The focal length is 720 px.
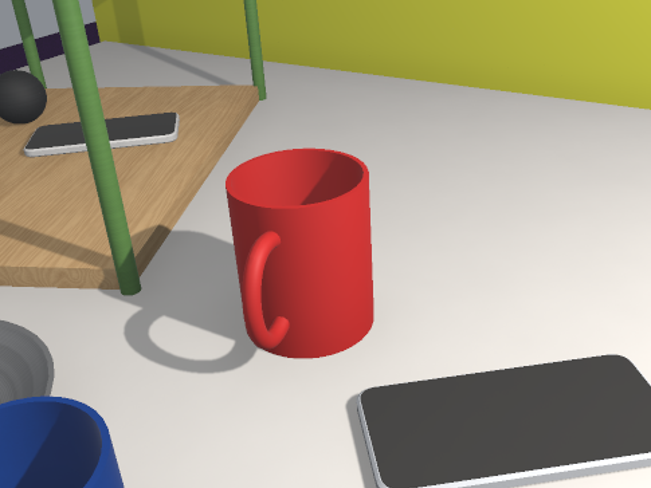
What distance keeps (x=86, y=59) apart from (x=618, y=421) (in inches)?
13.73

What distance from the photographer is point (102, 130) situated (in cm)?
44.1

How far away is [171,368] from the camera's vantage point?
427mm

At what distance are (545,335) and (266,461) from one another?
18.3 cm

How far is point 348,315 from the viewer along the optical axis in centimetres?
42.2

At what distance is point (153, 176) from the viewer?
630mm

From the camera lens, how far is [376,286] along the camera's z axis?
489mm

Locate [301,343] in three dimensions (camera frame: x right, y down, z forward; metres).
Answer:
(-0.014, 0.058, 0.422)

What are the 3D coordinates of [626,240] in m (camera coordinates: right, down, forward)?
(0.216, -0.002, 0.520)

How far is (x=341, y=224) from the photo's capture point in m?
0.391

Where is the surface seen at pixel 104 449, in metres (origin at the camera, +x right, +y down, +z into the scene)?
(-0.082, 0.076, 0.269)

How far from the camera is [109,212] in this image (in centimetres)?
46.5

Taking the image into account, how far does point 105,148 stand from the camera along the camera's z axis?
1.464 ft

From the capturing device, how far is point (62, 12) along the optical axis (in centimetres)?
40.2

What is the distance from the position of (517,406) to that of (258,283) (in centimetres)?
14.6
